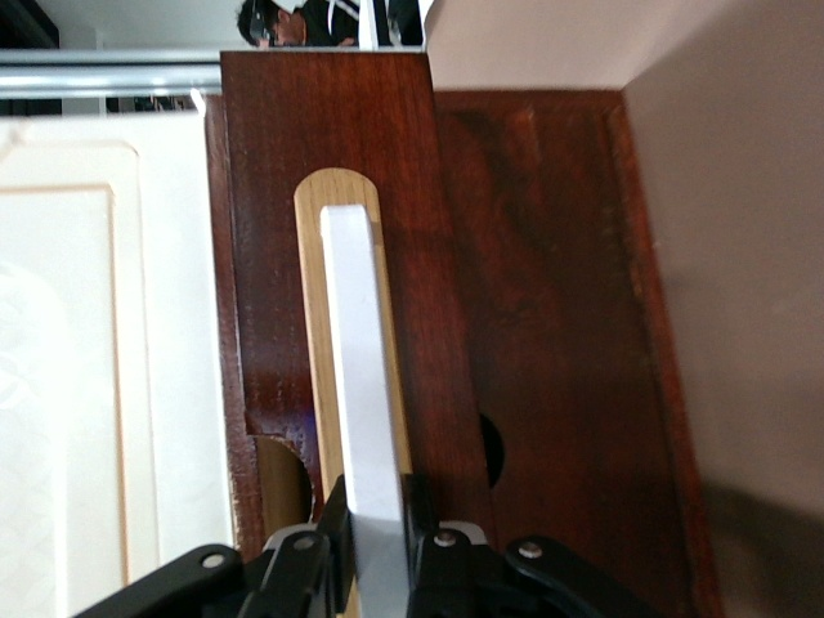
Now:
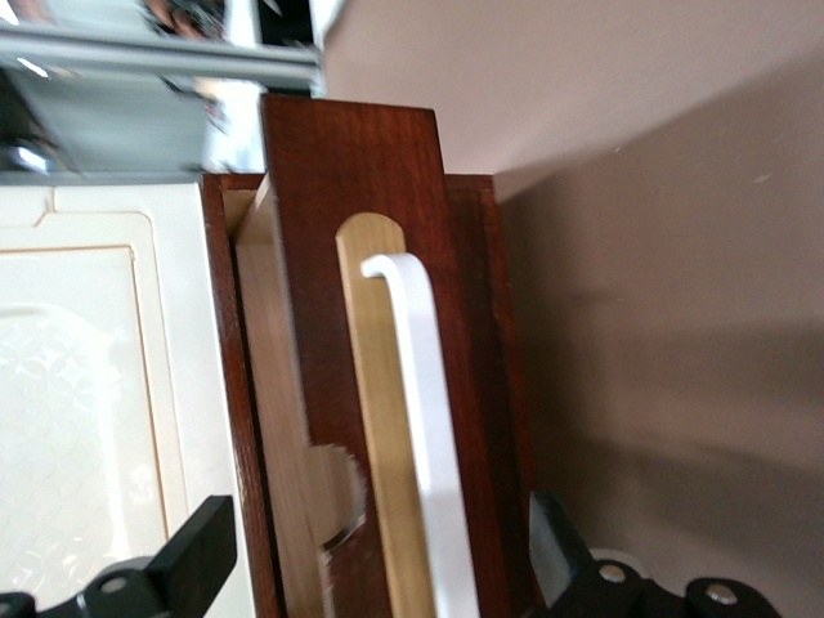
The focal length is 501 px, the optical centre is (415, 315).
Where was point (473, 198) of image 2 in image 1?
[595, 122]
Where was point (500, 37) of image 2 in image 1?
out of view
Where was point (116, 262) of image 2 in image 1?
[91, 206]
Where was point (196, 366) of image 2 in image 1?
[183, 348]
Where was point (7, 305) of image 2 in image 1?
out of view
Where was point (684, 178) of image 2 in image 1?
out of view
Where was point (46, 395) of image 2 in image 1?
out of view
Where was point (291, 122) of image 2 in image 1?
moved
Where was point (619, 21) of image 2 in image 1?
out of view
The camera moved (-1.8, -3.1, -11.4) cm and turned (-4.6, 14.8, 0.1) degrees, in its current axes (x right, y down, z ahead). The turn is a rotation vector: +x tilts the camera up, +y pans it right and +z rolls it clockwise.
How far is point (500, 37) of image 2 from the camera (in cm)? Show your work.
Same point in image 1: out of view, so can't triangulate
Estimated depth ≈ 33.8 cm
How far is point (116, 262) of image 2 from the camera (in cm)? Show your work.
Same point in image 1: (91, 206)
Lens distortion: small
Corrected for the turn = (91, 206) rotated by (4.6, -14.8, -0.1) degrees = (-148, 130)
Disparity in x = -148 − 116 = -264 px
Pixels from centre = -148 − 415 = -563 px
Depth = (focal length × move right − pixels from centre × move ahead) ÷ disparity = (501 × (-1.8) − (-563) × (-11.4)) ÷ (-264) = (-901.8 − 6418.2) ÷ (-264) = -7320 ÷ (-264) = 27.7 cm
